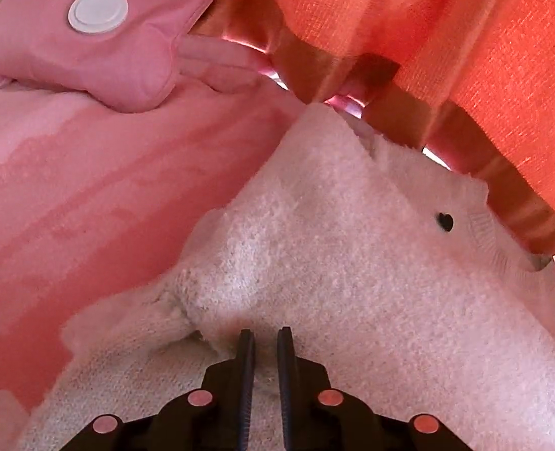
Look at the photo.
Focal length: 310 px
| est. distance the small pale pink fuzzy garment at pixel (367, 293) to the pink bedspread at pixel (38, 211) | 18.2 centimeters |
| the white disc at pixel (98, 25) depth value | 18.2 centimeters |
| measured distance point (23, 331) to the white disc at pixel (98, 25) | 22.7 centimeters |
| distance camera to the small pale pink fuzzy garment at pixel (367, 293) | 14.7 centimeters |
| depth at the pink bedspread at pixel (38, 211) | 13.6 centimeters |
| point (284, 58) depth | 26.4 centimeters |
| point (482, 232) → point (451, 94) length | 13.6 centimeters |
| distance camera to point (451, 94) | 25.3 centimeters |
